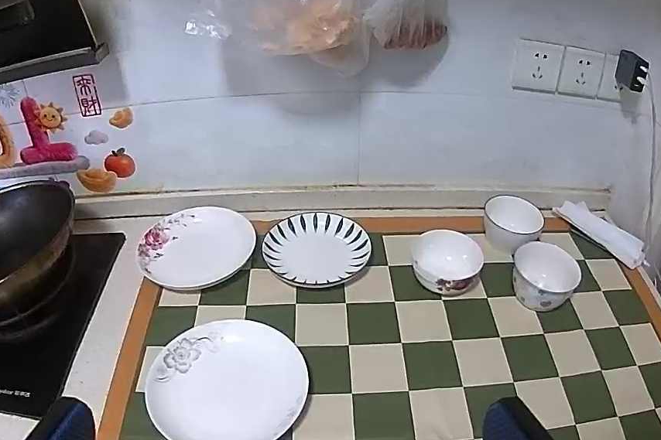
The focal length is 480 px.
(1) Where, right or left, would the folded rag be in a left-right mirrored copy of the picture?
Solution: left
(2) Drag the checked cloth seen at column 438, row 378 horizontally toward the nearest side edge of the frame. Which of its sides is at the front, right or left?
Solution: right
